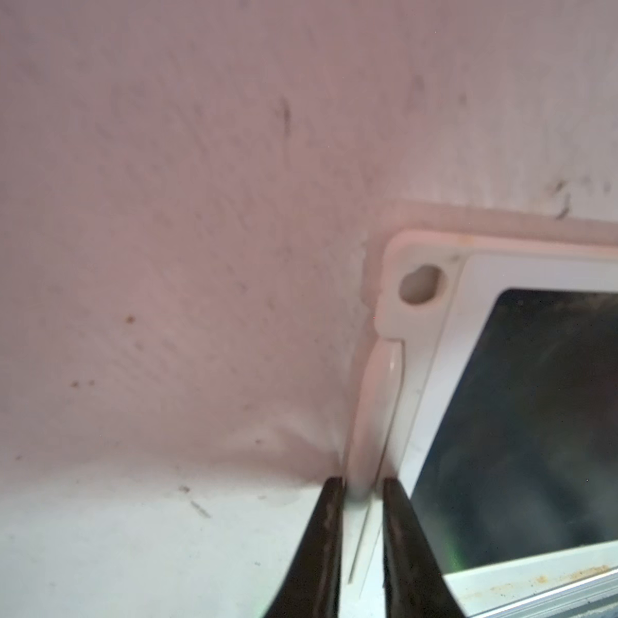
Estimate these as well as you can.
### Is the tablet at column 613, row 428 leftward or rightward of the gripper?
In this image, the tablet at column 613, row 428 sits on the gripper's right.

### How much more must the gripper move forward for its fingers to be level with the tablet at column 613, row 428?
The approach-axis offset between the TCP and the tablet at column 613, row 428 is 13 mm.

